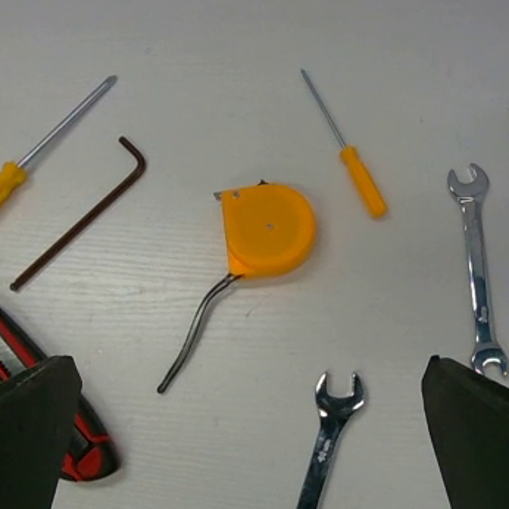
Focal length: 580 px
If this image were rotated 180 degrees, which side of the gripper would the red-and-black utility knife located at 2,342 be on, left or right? Right
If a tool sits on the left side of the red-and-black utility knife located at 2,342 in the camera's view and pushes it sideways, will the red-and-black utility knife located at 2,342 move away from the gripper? No
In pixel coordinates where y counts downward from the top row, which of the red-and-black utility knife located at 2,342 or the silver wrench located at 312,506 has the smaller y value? The red-and-black utility knife
